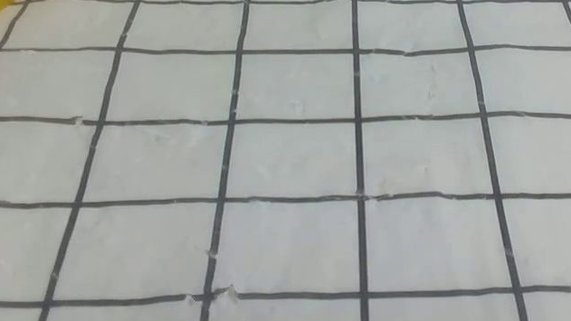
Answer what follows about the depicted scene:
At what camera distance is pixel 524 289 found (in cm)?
25.2

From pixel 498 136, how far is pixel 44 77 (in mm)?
179

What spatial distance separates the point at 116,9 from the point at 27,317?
0.158 meters

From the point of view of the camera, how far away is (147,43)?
1.148 feet

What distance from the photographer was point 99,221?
0.929 ft

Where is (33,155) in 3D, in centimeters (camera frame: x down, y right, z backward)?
(-0.2, -8.9, -30.7)

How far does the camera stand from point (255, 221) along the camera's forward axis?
0.913ft

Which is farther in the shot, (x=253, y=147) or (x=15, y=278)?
(x=253, y=147)

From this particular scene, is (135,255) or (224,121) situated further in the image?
(224,121)

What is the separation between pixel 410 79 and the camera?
32.5 centimetres

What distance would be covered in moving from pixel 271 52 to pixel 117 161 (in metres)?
0.080

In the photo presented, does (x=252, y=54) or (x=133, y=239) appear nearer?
(x=133, y=239)

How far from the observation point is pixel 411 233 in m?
0.270

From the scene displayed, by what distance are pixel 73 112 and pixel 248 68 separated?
0.069 meters

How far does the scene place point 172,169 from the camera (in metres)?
0.298

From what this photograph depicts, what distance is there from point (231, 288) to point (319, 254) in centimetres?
3.0

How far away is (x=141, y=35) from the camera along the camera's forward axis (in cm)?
35.4

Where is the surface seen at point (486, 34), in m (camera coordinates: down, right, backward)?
(-0.054, 0.086, -0.342)

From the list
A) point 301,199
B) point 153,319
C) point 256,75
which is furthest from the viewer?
point 256,75

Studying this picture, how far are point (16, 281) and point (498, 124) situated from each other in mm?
174

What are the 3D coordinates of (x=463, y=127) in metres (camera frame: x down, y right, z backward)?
(-0.012, 0.067, -0.303)

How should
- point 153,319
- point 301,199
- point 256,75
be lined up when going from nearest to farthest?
point 153,319
point 301,199
point 256,75

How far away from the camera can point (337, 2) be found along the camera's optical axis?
1.199ft
